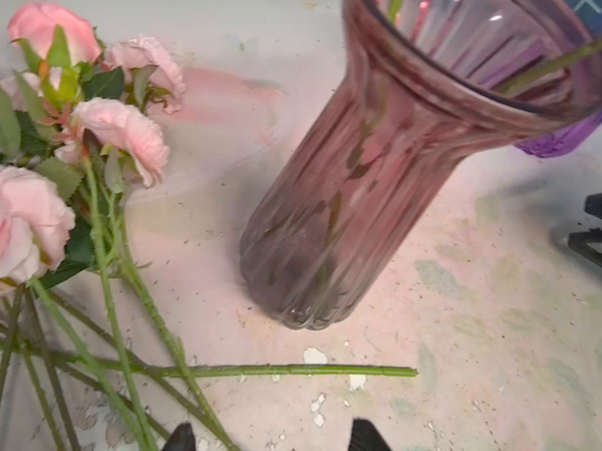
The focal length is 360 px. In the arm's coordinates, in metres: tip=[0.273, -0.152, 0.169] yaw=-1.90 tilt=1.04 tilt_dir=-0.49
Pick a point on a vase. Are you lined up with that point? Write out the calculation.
Vase: pixel (414, 113)
Where the gripper would land if lowered straight down: (210, 444)
Gap right in the image: about 0.047 m
Gap up in the image: about 0.094 m
Image right, in the arm's axes = (cos(yaw), sin(yaw)) = (cos(-1.90), sin(-1.90)) = (-0.323, -0.946)
Image up, in the arm's axes = (-sin(yaw), cos(yaw)) = (0.946, -0.323)
Move = gap right * image right + gap up * image up = 0.047 * (-0.323, -0.946) + 0.094 * (0.946, -0.323) = (0.074, -0.075) m
Goal = tip + move = (0.273, -0.152) + (0.074, -0.075) = (0.347, -0.227) m
Length of the move = sqrt(0.074^2 + (-0.075)^2) = 0.105 m
Lined up (within 0.02 m)? 0.105 >= 0.02, so no
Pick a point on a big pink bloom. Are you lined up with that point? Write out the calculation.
Big pink bloom: pixel (116, 122)
Where the gripper would land if lowered straight down: (210, 444)
Gap right in the image: about -0.086 m
Gap up in the image: about 0.174 m
Image right, in the arm's axes = (cos(yaw), sin(yaw)) = (cos(-1.90), sin(-1.90)) = (-0.323, -0.946)
Image up, in the arm's axes = (-sin(yaw), cos(yaw)) = (0.946, -0.323)
Move = gap right * image right + gap up * image up = -0.086 * (-0.323, -0.946) + 0.174 * (0.946, -0.323) = (0.192, 0.025) m
Goal = tip + move = (0.273, -0.152) + (0.192, 0.025) = (0.465, -0.127) m
Length of the move = sqrt(0.192^2 + 0.025^2) = 0.194 m
Lined up (within 0.02 m)? 0.194 >= 0.02, so no
